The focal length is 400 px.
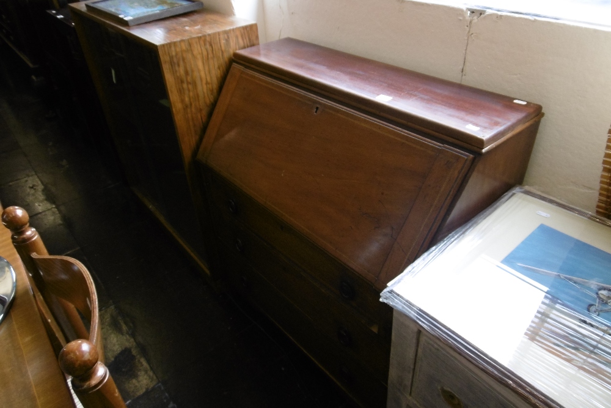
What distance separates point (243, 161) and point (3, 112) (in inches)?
146

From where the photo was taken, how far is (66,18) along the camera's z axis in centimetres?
221

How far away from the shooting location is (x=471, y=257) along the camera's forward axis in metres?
0.88

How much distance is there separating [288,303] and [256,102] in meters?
0.72

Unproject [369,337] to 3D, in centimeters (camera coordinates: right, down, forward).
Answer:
(18, 37, 110)

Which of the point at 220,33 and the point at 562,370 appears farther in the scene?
the point at 220,33

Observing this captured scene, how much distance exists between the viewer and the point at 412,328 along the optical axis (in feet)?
2.58

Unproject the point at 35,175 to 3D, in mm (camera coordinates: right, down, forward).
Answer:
(-1956, -208, 2898)

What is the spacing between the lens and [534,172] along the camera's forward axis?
1.14m

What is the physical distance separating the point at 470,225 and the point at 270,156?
24.4 inches

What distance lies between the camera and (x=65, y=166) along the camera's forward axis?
2975 mm

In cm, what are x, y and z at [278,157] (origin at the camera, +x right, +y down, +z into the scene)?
(-8, -14, 124)

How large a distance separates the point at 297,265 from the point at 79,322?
0.61 metres

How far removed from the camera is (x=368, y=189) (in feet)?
3.34

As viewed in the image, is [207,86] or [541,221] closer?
[541,221]

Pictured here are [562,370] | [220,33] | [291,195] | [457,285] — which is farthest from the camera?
[220,33]

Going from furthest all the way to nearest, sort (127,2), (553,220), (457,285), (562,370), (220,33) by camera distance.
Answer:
1. (127,2)
2. (220,33)
3. (553,220)
4. (457,285)
5. (562,370)

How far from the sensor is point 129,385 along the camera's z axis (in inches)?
62.7

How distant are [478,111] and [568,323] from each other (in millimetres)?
526

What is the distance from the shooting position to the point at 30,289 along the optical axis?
87 cm

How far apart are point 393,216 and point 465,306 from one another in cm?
27

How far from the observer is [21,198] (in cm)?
266

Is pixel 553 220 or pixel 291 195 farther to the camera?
pixel 291 195
